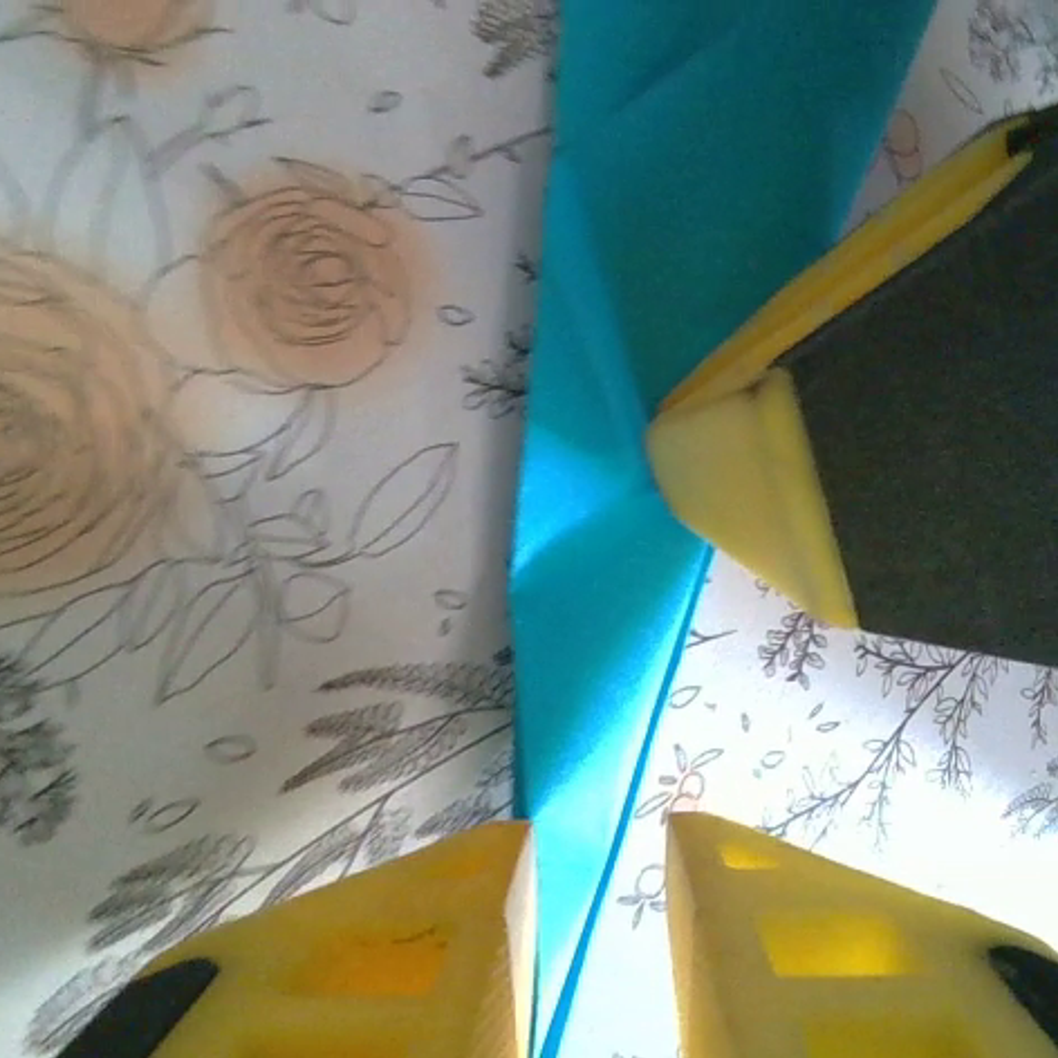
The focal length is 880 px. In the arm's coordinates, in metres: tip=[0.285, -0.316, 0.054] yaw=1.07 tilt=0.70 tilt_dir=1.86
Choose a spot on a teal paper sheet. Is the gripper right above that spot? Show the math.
Teal paper sheet: pixel (720, 122)
Going straight down, the gripper lands at: (465, 782)
Gap right in the picture ≈ 0.043 m
Gap up in the picture ≈ 0.103 m
Picture right, in the arm's axes = (cos(yaw), sin(yaw)) = (cos(1.07), sin(1.07)) = (0.480, 0.877)
Picture up, in the arm's axes = (-sin(yaw), cos(yaw)) = (-0.877, 0.480)
Move = gap right × picture right + gap up × picture up = 0.043 × (0.480, 0.877) + 0.103 × (-0.877, 0.480) = (-0.070, 0.087) m
Target = tip + move = (0.285, -0.316) + (-0.070, 0.087) = (0.215, -0.229) m
Length of the move = √((-0.070)² + 0.087²) = 0.112 m
Lined up (within 0.02 m)? 0.112 ≥ 0.02, so no
